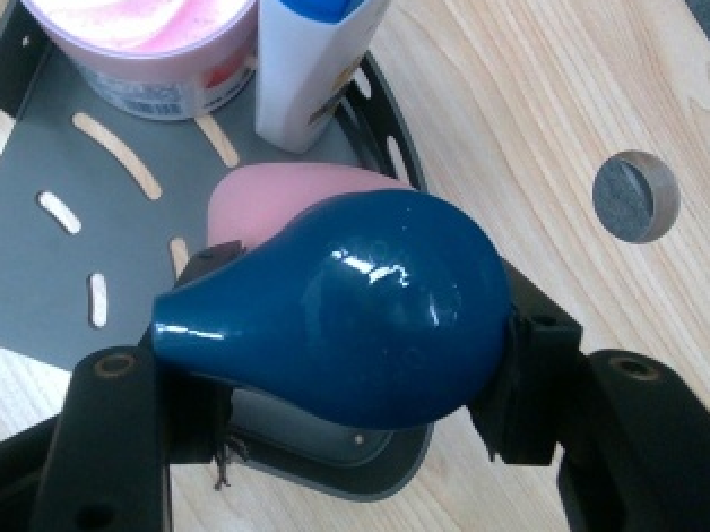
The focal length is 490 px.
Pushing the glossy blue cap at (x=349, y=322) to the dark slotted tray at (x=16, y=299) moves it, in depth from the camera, farther
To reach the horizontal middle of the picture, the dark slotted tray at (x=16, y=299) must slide right.
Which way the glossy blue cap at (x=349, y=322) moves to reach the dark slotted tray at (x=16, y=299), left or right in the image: left.
